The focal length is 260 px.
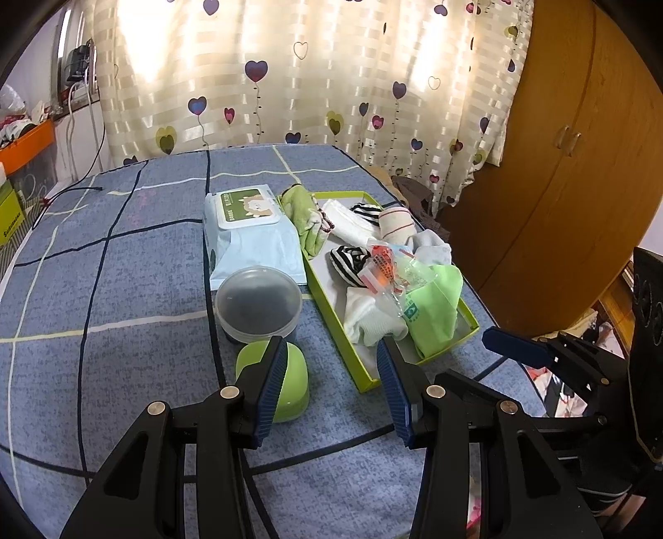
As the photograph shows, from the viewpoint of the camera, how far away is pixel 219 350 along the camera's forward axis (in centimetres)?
21.5

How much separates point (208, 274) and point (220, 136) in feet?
1.536

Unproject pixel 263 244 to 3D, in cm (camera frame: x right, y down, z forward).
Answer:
(-6.3, -3.2, 23.7)

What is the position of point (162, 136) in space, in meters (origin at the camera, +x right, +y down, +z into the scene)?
(-0.411, -0.348, 0.453)

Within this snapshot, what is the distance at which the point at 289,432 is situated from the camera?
17.9 cm

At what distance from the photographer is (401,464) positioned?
0.170m

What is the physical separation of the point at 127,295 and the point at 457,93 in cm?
101.1

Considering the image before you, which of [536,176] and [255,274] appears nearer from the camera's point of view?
[255,274]

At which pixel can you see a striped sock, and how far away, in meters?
(348, 259), 0.278 meters

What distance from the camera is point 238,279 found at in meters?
0.204

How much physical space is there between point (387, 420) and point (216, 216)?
10.24 inches

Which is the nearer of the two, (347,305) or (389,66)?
(347,305)

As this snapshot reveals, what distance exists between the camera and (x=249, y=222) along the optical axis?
0.767 ft

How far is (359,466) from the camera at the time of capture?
166mm

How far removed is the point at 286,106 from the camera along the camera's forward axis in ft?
1.851

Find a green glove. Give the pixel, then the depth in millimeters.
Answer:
[305, 216], 286 millimeters

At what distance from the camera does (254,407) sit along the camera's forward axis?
7.1cm

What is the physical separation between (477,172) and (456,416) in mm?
1101

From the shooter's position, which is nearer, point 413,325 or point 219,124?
point 413,325

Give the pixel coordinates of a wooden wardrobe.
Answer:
(560,166)

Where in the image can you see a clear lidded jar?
[259, 305]

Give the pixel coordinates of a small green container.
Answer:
[290,373]
